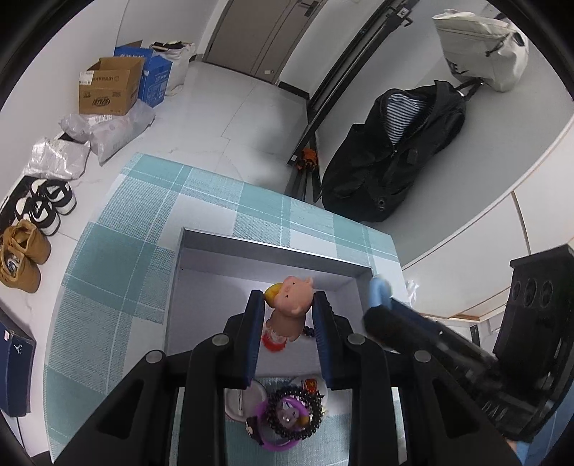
What's the distance to the surface at (x=334, y=128) from the camera position? (Unit: inches) Reply in plain English.
Roughly 41.5 inches from the viewpoint.
Depth reading at the surface at (x=112, y=133)? (Unit: inches) Reply in plain English.
About 22.5 inches.
Identify the one closer to the camera: the surface at (x=226, y=284) or the surface at (x=394, y=382). Reply in plain English.
It looks like the surface at (x=394, y=382) is nearer.
Tell me the distance between the surface at (x=398, y=345) and the surface at (x=112, y=133). (Unit: inches) Reply in plain English.
It's about 39.0 inches.
Distance of the surface at (x=436, y=86) from the lens? (Unit: inches) Reply in plain English.
The surface at (x=436, y=86) sits about 11.2 inches away.
How far back is the surface at (x=135, y=209) relative to the surface at (x=398, y=345), as seen by the camera? (Unit: inches) Reply in plain English.
3.6 inches, approximately.
